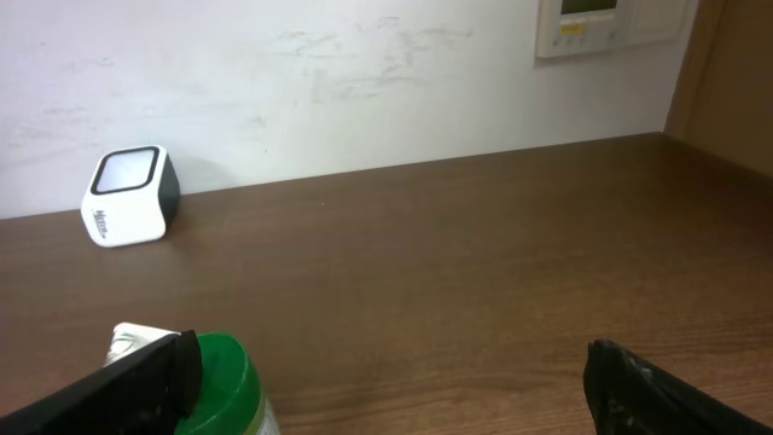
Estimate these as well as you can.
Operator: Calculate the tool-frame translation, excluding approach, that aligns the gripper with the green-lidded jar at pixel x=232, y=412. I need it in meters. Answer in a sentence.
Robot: Shift 0.073 m left and 0.094 m down.
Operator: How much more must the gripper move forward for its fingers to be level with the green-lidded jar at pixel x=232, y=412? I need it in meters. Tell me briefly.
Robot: Looks like 0.060 m.
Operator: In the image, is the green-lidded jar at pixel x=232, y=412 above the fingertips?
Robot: No.
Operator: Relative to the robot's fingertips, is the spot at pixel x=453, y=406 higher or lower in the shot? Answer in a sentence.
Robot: In the shot, the spot at pixel x=453, y=406 appears lower than the robot's fingertips.
